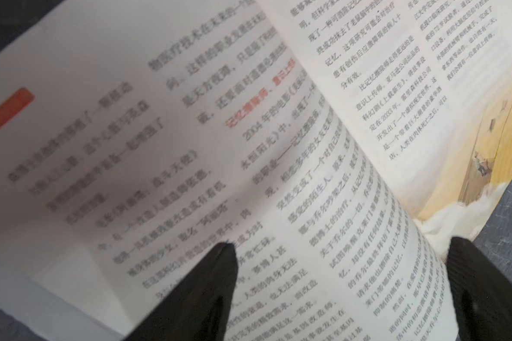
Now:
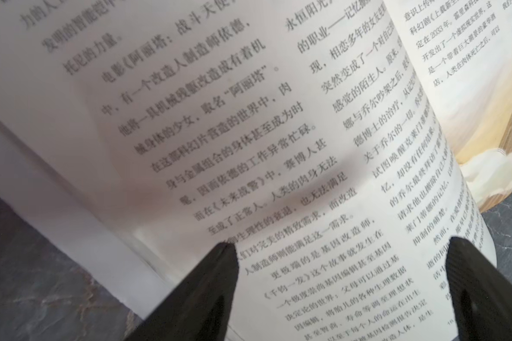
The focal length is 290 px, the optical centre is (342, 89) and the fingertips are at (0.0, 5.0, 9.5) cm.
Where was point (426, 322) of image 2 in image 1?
out of view
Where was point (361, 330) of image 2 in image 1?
out of view
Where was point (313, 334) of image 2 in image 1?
out of view
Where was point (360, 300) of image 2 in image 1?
out of view
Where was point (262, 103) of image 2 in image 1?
[228, 227]
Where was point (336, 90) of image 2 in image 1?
[290, 206]
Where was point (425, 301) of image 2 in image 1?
out of view
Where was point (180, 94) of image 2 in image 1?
[160, 230]
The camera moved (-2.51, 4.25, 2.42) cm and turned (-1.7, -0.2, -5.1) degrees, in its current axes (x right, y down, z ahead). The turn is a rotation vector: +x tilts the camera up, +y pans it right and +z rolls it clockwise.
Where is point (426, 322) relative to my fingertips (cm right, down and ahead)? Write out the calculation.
Same point in image 1: out of view, so can't triangulate
Depth ~ 15.7 cm
Right of the camera ~ 4.6 cm
Down from the camera ~ 11.9 cm
Offset = (right, down, depth) - fingertips = (4.6, 11.9, 15.7) - (0.0, 5.0, 9.5) = (4.6, 6.9, 6.2) cm
Between the fingers? no
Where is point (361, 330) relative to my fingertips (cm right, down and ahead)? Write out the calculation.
Same point in image 1: out of view, so can't triangulate
Depth ~ 15.1 cm
Right of the camera ~ 1.0 cm
Down from the camera ~ 11.8 cm
Offset = (right, down, depth) - fingertips = (1.0, 11.8, 15.1) - (0.0, 5.0, 9.5) = (1.0, 6.8, 5.6) cm
Between the fingers? no
